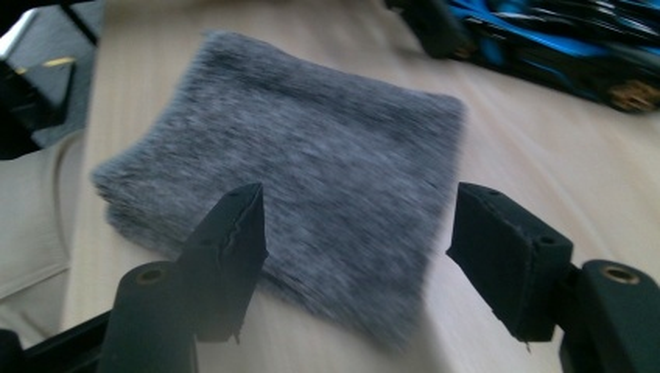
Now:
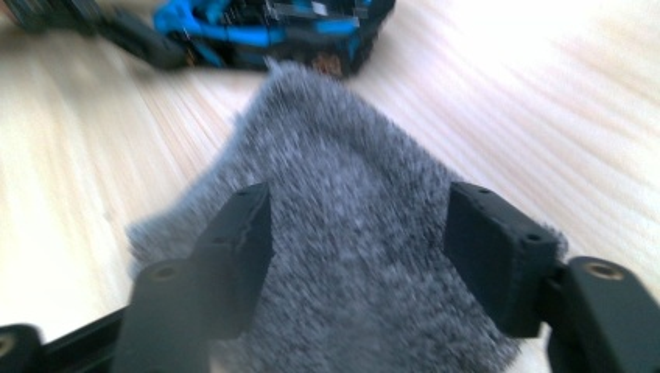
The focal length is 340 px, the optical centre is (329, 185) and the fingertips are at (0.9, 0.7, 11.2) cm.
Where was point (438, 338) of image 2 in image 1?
out of view
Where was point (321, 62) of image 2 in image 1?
[628, 92]
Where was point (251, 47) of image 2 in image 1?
[550, 54]
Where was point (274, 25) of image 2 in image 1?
[592, 36]
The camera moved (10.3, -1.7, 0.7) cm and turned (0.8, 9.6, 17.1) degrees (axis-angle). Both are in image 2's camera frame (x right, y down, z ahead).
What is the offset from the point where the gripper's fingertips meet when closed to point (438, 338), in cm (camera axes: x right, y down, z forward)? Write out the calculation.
Same point in image 1: out of view, so can't triangulate
Estimated depth ≈ 10.6 cm
Right of the camera = (x - centre x) * depth / focal length = (438 - 329) * 10.6 / 340 = 3.4 cm
Down from the camera = (y - centre y) * depth / focal length = (338 - 185) * 10.6 / 340 = 4.8 cm
Offset = (right, down, depth) - fingertips = (3.4, 4.8, 10.6) - (0.9, 0.7, 11.2) = (2.5, 4.1, -0.6) cm
Is that point where the fingertips would close? no
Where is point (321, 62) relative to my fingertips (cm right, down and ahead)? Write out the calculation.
Same point in image 1: (628, 92)
Lens distortion: small
Corrected for the turn = (628, 92) rotated by (-0.8, -9.6, -17.1) degrees = (505, 41)
Parallax in x = 505 - 321 = 184 px
Pixels from centre = 505 - 329 = 176 px
Depth = (focal length * move right - pixels from centre * move ahead) / parallax = (340 * 10.3 - 176 * 0.7) / 184 = (3502 - 123.2) / 184 = 3378.8 / 184 = 18.4 cm
Right of the camera = (x - centre x) * depth / focal length = (321 - 329) * 18.4 / 340 = -0.4 cm
Down from the camera = (y - centre y) * depth / focal length = (62 - 185) * 18.4 / 340 = -6.7 cm
Offset = (right, down, depth) - fingertips = (-0.4, -6.7, 18.4) - (0.9, 0.7, 11.2) = (-1.3, -7.4, 7.2) cm
Is that point where the fingertips would close? no
